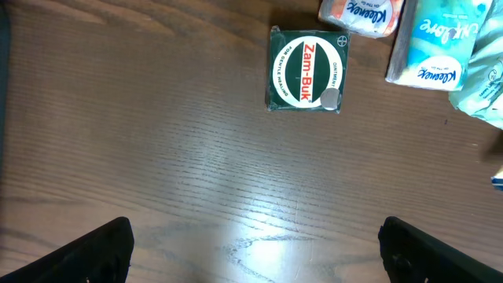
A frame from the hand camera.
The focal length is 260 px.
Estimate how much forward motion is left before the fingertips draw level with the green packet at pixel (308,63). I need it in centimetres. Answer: 13.5
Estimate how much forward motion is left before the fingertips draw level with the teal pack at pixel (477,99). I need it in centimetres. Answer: 12.3
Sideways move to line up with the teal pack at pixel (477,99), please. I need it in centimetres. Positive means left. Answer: -17.7
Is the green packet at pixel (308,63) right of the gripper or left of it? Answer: right
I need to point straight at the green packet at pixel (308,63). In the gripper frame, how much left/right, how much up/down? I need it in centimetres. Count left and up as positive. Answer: (-4.3, 4.0)
